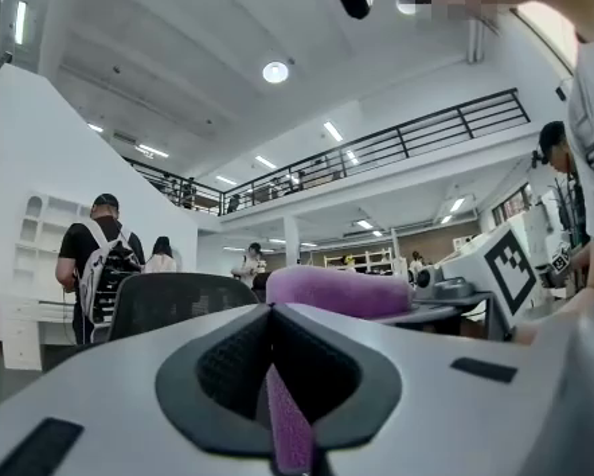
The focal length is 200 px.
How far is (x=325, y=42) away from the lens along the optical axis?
3.331 metres

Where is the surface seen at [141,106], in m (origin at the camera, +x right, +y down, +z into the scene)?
(-4.454, -3.715, 4.072)

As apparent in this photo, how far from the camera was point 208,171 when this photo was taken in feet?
21.847

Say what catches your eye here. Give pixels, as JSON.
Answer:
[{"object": "cloth", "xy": [288, 421]}]

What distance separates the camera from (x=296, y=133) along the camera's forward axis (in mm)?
5787

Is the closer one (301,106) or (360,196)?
(360,196)

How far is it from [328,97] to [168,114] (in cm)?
469.0

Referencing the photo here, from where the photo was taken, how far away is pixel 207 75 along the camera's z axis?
3.796 m

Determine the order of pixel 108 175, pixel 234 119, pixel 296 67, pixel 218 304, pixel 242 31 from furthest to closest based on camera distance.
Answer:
1. pixel 234 119
2. pixel 296 67
3. pixel 242 31
4. pixel 108 175
5. pixel 218 304

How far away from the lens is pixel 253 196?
5180mm

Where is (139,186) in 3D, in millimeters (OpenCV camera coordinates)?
(-2309, -708, 2377)

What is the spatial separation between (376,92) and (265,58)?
9.143ft

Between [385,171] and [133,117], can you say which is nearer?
[385,171]

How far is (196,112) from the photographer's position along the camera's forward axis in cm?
480.4

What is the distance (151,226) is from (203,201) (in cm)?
333.9

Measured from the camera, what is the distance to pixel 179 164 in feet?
22.580

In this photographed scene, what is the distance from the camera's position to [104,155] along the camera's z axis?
1.890 m

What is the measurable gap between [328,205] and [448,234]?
6.264 m
